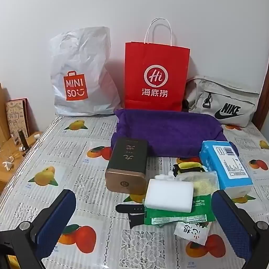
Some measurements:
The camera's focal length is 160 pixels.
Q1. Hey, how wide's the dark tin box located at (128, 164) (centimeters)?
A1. 7.7 centimeters

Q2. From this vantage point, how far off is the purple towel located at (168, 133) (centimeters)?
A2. 52.6 centimeters

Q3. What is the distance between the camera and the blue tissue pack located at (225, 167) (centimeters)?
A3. 33.9 centimeters

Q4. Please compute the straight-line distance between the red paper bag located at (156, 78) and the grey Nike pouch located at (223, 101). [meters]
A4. 0.280 meters

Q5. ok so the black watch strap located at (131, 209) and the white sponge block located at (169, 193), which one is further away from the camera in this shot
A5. the black watch strap

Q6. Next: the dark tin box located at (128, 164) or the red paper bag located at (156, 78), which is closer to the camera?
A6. the dark tin box

